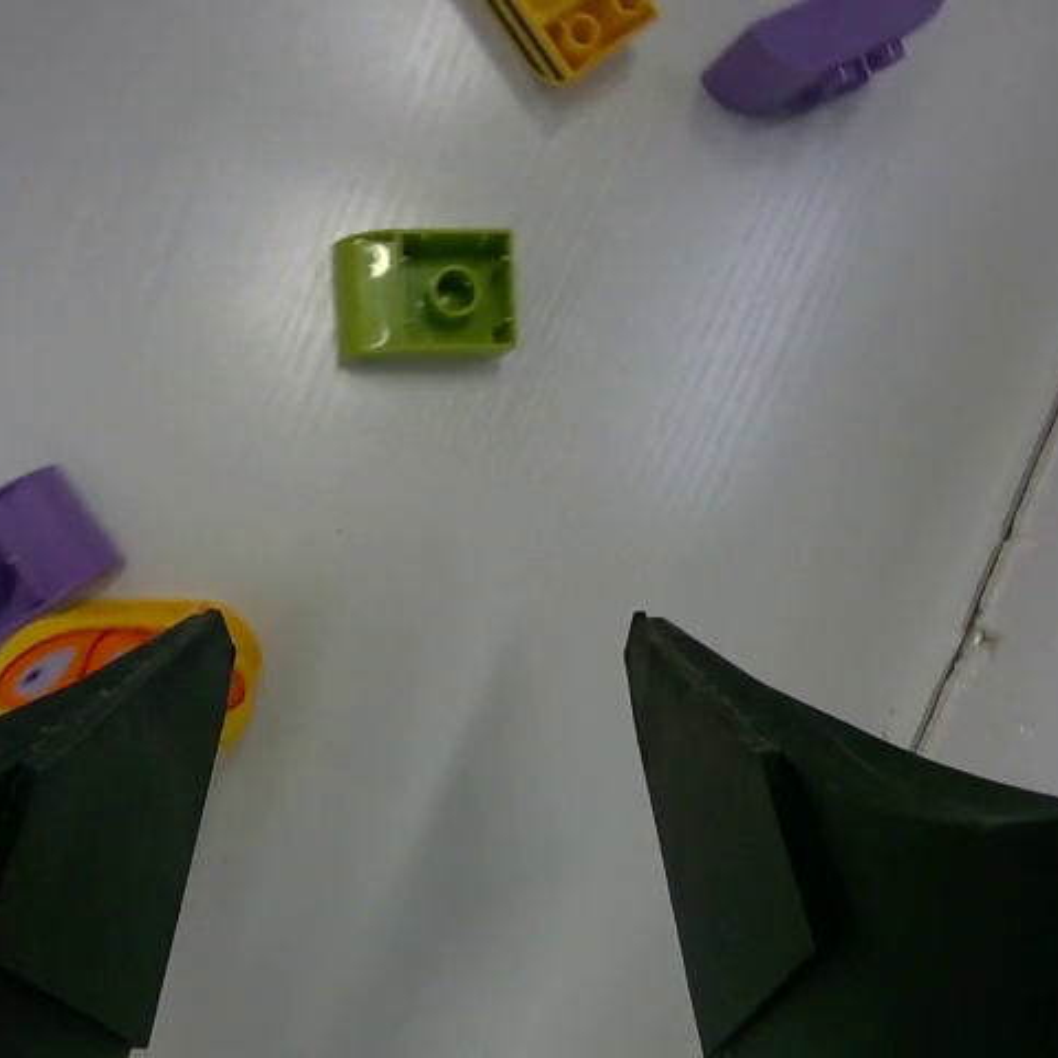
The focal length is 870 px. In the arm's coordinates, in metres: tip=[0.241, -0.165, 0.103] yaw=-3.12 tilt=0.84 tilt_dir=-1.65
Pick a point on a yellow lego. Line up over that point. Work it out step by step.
Yellow lego: at (567, 38)
Going straight down, the gripper lands at: (401, 582)
Gap right in the picture ≈ 0.045 m
Gap up in the picture ≈ 0.146 m
Picture right, in the arm's axes = (cos(yaw), sin(yaw)) = (cos(-3.12), sin(-3.12)) = (-1.000, -0.022)
Picture up, in the arm's axes = (-sin(yaw), cos(yaw)) = (0.022, -1.000)
Move = gap right × picture right + gap up × picture up = 0.045 × (-1.000, -0.022) + 0.146 × (0.022, -1.000) = (-0.042, -0.147) m
Target = tip + move = (0.241, -0.165) + (-0.042, -0.147) = (0.199, -0.312) m
Length of the move = √((-0.042)² + (-0.147)²) = 0.153 m
Lined up already (within 0.02 m)? 0.153 ≥ 0.02, so no
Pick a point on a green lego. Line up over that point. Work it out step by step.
Green lego: at (419, 296)
Going straight down, the gripper lands at: (401, 582)
Gap right in the picture ≈ 0.006 m
Gap up in the picture ≈ 0.079 m
Picture right, in the arm's axes = (cos(yaw), sin(yaw)) = (cos(-3.12), sin(-3.12)) = (-1.000, -0.022)
Picture up, in the arm's axes = (-sin(yaw), cos(yaw)) = (0.022, -1.000)
Move = gap right × picture right + gap up × picture up = 0.006 × (-1.000, -0.022) + 0.079 × (0.022, -1.000) = (-0.004, -0.079) m
Target = tip + move = (0.241, -0.165) + (-0.004, -0.079) = (0.237, -0.244) m
Length of the move = √((-0.004)² + (-0.079)²) = 0.079 m
Lined up already (within 0.02 m)? 0.079 ≥ 0.02, so no
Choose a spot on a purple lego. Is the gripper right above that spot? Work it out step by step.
Purple lego: at (23, 549)
Going straight down, the gripper lands at: (401, 582)
Gap right in the picture ≈ -0.095 m
Gap up in the picture ≈ 0.013 m
Picture right, in the arm's axes = (cos(yaw), sin(yaw)) = (cos(-3.12), sin(-3.12)) = (-1.000, -0.022)
Picture up, in the arm's axes = (-sin(yaw), cos(yaw)) = (0.022, -1.000)
Move = gap right × picture right + gap up × picture up = -0.095 × (-1.000, -0.022) + 0.013 × (0.022, -1.000) = (0.095, -0.011) m
Target = tip + move = (0.241, -0.165) + (0.095, -0.011) = (0.336, -0.176) m
Length of the move = √(0.095² + (-0.011)²) = 0.096 m
Lined up (within 0.02 m)? 0.096 ≥ 0.02, so no
